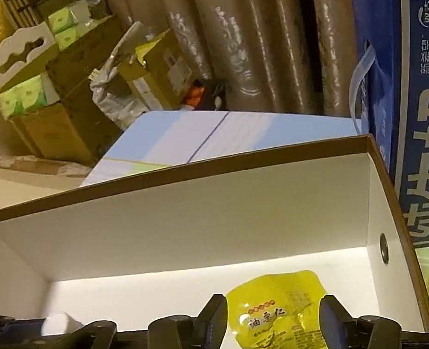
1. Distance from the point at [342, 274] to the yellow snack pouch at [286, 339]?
~3.0 inches
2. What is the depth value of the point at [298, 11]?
~46.2 inches
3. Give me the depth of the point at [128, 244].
~11.2 inches
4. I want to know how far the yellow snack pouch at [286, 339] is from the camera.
~8.5 inches
